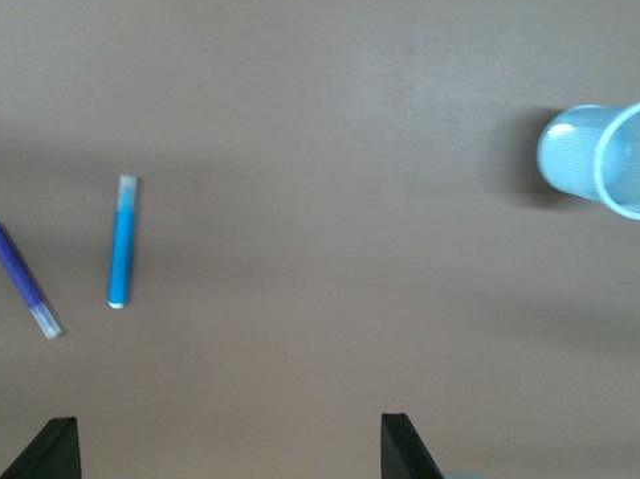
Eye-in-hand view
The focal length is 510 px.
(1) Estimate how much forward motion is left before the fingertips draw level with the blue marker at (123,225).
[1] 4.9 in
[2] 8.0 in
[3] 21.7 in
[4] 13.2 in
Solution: 4
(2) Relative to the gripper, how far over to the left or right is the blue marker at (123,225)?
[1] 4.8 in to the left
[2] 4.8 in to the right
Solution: 1
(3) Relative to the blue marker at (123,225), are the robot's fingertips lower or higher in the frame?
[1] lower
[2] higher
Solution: 1
